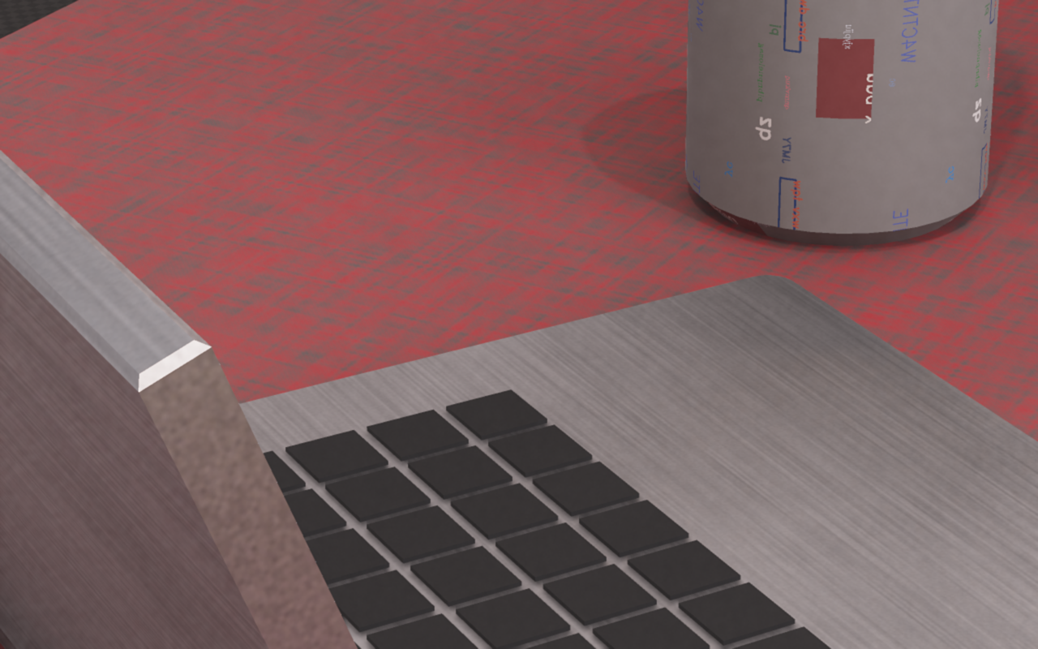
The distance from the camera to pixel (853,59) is 30 in.
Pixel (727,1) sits 30 in from the camera.
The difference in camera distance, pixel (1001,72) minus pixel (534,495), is 10 in.
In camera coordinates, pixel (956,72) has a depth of 30 in.
